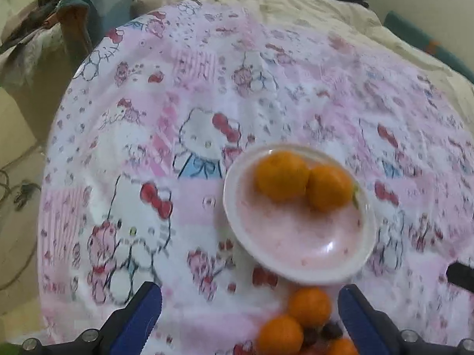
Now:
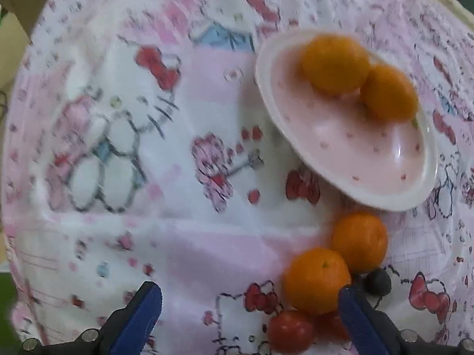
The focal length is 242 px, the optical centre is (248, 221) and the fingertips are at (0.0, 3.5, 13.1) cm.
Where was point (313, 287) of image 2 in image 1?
[276, 341]
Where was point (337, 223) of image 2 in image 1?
[291, 297]
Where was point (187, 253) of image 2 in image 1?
[193, 327]
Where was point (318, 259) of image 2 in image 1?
[276, 323]
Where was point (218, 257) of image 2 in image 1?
[213, 328]
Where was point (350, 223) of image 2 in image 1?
[298, 297]
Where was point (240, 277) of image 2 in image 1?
[229, 339]
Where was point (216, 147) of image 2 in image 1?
[203, 257]
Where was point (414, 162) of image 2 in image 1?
[356, 236]
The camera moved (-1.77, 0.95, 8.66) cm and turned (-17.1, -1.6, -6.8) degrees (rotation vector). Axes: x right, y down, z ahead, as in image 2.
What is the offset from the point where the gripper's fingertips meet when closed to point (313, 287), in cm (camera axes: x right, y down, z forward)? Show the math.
Match in image 1: (276, 341)
Lens distortion: too large to triangulate
Estimated depth ≈ 13.2 cm
Right of the camera ≈ 3.7 cm
Down from the camera ≈ 3.9 cm
From the fingertips = (right, down, depth) - fingertips = (3.7, 3.9, 13.2) - (0.0, 3.5, 13.1) = (3.7, 0.4, 0.1) cm
If I closed now, would that point be between the fingertips? maybe
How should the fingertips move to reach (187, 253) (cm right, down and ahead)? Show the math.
Match in image 1: (193, 327)
Lens distortion: too large to triangulate
Estimated depth ≈ 13.6 cm
Right of the camera = (x - centre x) * depth / focal length = (187 - 248) * 13.6 / 242 = -3.4 cm
Down from the camera = (y - centre y) * depth / focal length = (253 - 221) * 13.6 / 242 = 1.8 cm
From the fingertips = (right, down, depth) - fingertips = (-3.4, 1.8, 13.6) - (0.0, 3.5, 13.1) = (-3.4, -1.7, 0.5) cm
If I closed now, would that point be between the fingertips? maybe
